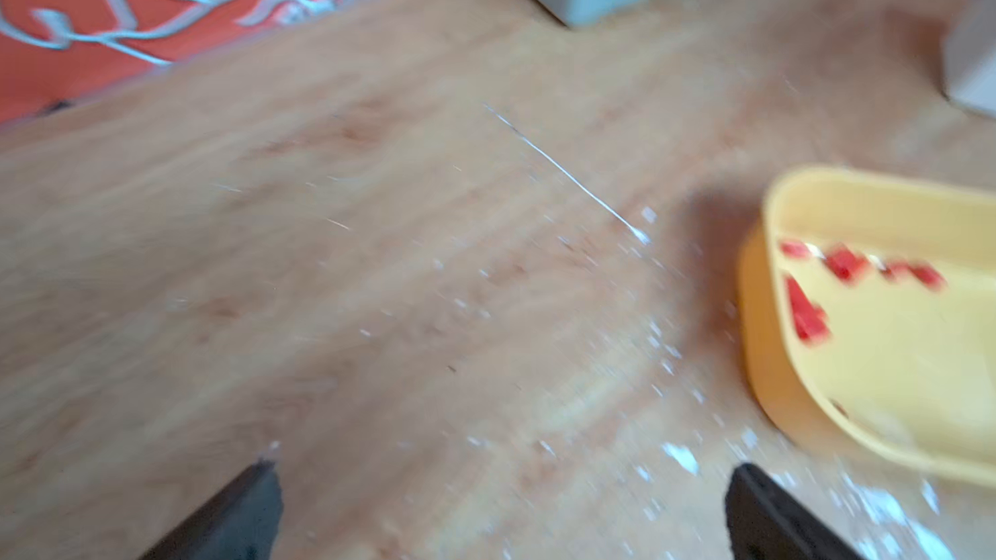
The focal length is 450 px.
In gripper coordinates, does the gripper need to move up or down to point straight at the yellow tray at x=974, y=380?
down
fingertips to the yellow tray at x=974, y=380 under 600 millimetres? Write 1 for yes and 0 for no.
1
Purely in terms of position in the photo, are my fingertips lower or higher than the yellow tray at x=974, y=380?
lower
